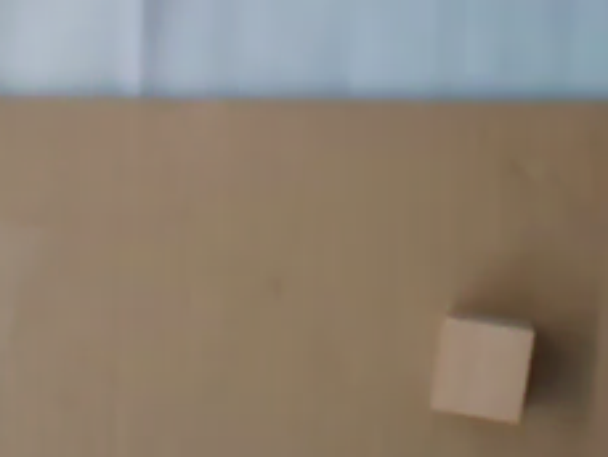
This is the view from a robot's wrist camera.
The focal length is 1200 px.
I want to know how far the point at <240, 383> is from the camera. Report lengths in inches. 17 inches.
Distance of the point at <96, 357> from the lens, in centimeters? 43 centimeters.
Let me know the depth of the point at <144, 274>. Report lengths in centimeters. 43 centimeters.
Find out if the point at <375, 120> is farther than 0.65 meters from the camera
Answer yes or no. No.
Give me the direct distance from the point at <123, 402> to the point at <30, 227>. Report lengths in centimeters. 7 centimeters.
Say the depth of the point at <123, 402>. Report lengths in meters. 0.43 meters.
